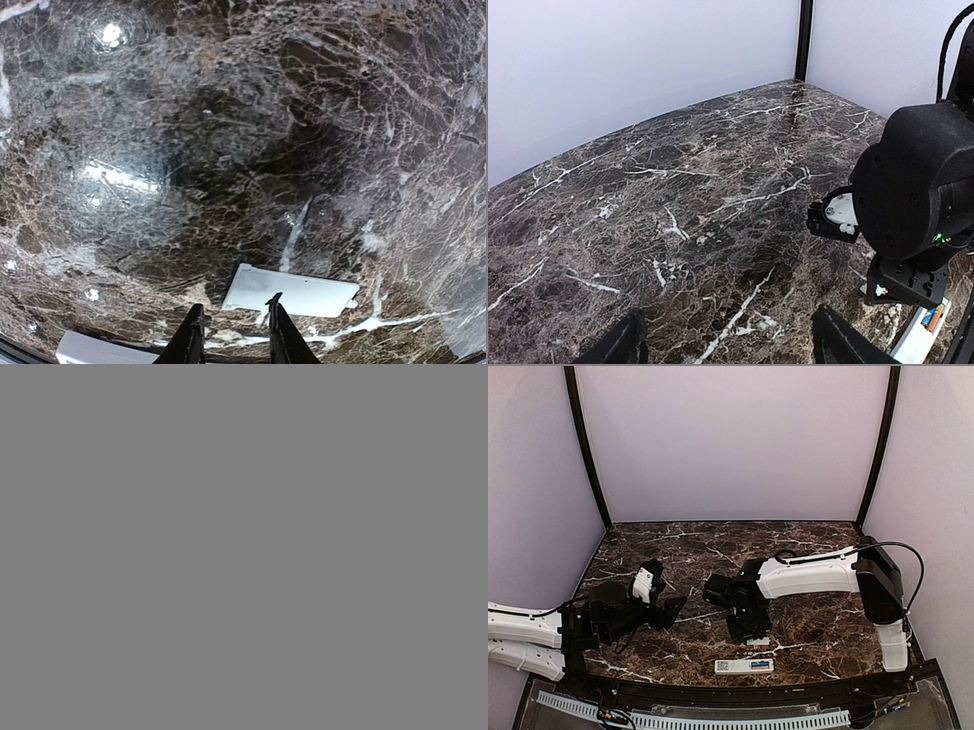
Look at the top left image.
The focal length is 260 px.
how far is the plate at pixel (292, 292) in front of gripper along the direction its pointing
That'd be 14 mm.

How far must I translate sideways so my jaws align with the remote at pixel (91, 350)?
Roughly 81 mm to the left for the remote at pixel (91, 350).

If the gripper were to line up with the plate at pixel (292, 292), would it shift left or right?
My answer: right.

